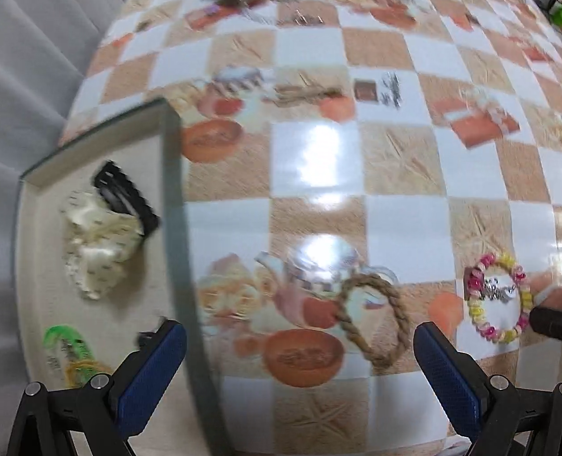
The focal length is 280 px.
Pixel [334, 295] has a depth from the camera of 17.5 centimeters.
Pixel [144, 80] has a depth from the camera of 23.9 centimeters.
Pixel [323, 192] has a depth from the camera of 19.2 centimeters.
Pixel [332, 153] has a depth from the camera of 19.8 centimeters.
Pixel [338, 99] has a depth from the camera of 20.7 centimeters.
Pixel [296, 223] has a depth from the camera of 18.9 centimeters.
The distance separating pixel [338, 99] and pixel [334, 295] is roughly 15.5 centimeters.
Looking through the camera, pixel [435, 67] is about 20.8 centimeters away.
